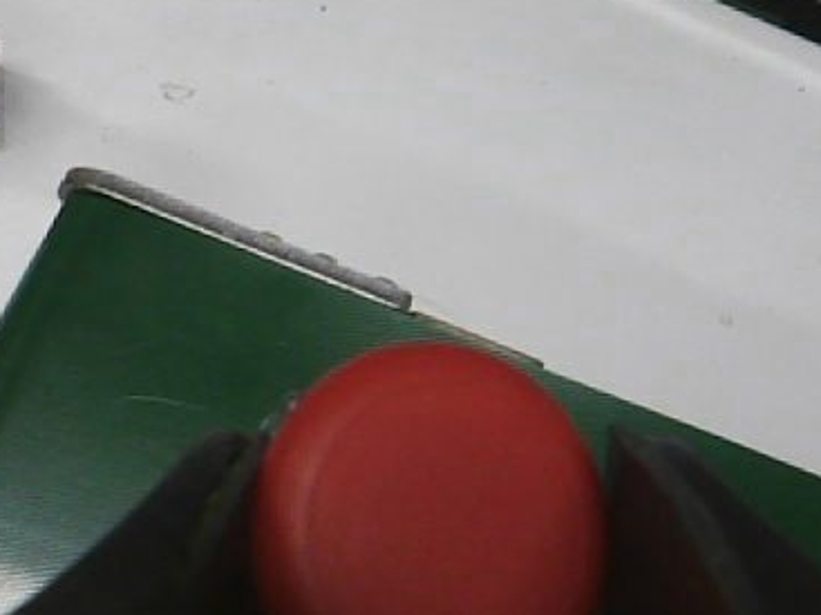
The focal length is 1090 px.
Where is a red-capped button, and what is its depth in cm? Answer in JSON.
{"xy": [428, 517], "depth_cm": 10.9}
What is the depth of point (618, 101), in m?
0.362
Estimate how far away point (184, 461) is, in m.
0.109
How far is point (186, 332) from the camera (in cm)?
22.9
